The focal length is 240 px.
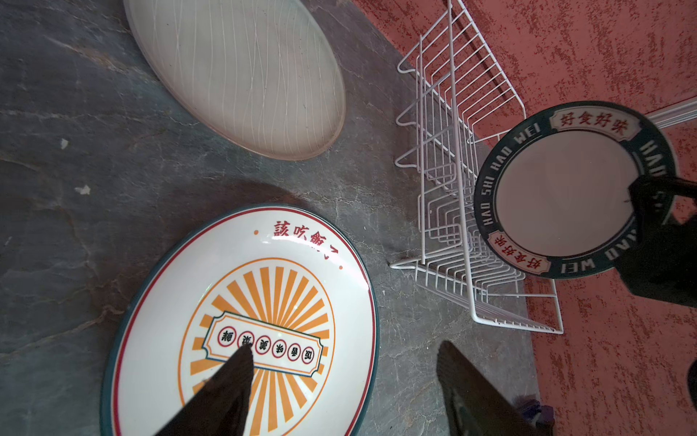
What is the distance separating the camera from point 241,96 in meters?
0.228

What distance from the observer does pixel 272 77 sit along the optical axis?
0.836ft

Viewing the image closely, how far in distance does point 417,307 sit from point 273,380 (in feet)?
0.737

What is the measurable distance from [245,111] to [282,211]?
0.322 ft

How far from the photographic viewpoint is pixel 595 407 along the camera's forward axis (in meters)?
0.571

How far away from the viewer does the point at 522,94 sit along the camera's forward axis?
0.571m

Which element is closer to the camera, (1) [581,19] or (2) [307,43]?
(2) [307,43]

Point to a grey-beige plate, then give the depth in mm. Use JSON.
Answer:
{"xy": [242, 76], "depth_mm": 232}

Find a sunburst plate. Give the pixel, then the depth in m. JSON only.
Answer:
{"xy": [244, 321], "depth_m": 0.188}

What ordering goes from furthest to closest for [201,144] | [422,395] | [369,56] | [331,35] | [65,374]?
[369,56], [331,35], [422,395], [201,144], [65,374]

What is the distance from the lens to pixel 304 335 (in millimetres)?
218

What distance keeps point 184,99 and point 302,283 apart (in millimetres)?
168

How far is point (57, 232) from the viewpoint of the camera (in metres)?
0.144

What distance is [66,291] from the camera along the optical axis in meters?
0.142

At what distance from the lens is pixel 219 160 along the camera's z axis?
8.37 inches

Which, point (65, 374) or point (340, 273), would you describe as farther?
point (340, 273)

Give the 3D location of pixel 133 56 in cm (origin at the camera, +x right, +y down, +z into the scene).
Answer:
(-16.1, -11.4, 18.6)

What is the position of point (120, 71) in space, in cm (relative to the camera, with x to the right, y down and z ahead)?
(-16.5, -10.0, 17.9)

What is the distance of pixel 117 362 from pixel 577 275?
37.4cm
